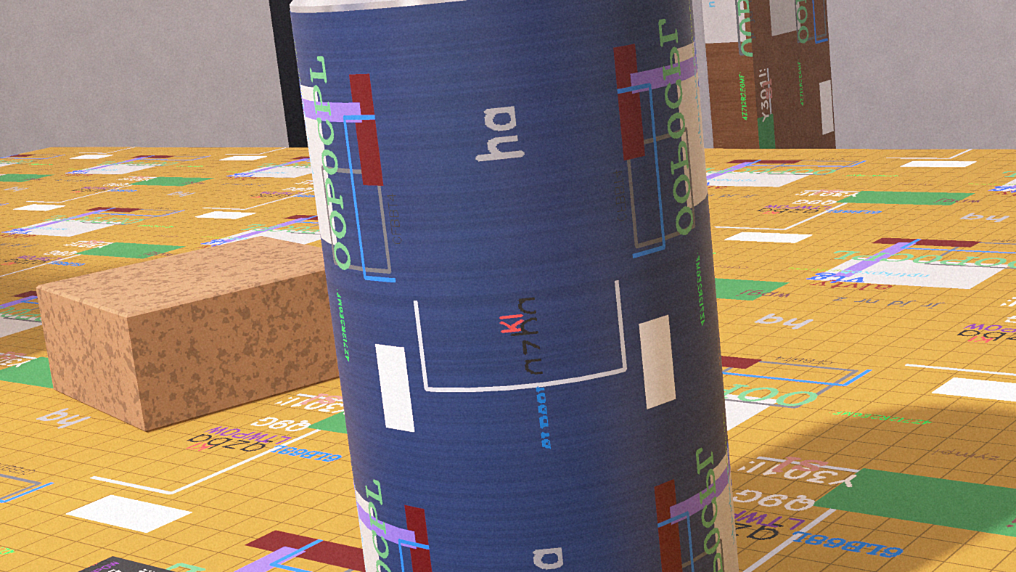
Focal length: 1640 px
The distance from the camera to the surface at (571, 197) is 247mm.
The z-distance from the camera to the box at (191, 331) is 459mm.
Going straight from the surface at (353, 62) to the box at (191, 331) covers 224mm.
The estimated depth of the surface at (971, 78) from the camera is 3011mm.
Measured from the camera, the surface at (509, 523) is 258mm away.
